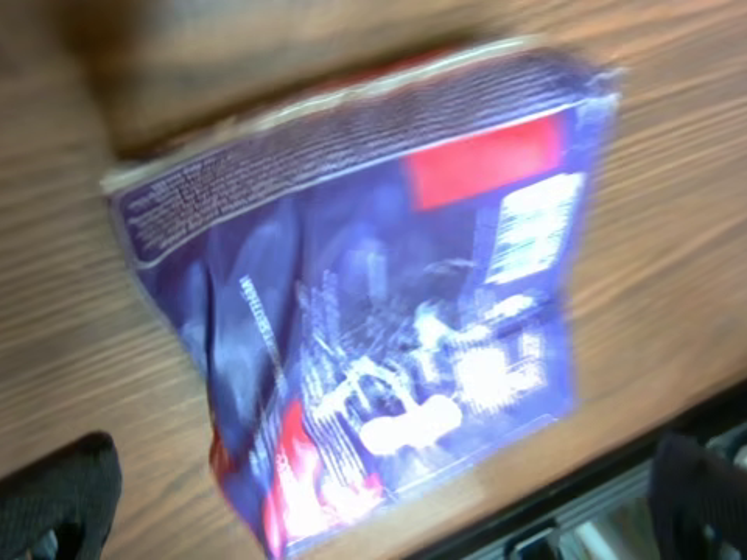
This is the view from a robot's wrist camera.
fingertip move to the purple packet near 350,232 = 0.005 meters left, then 0.030 meters up, then 0.041 meters forward
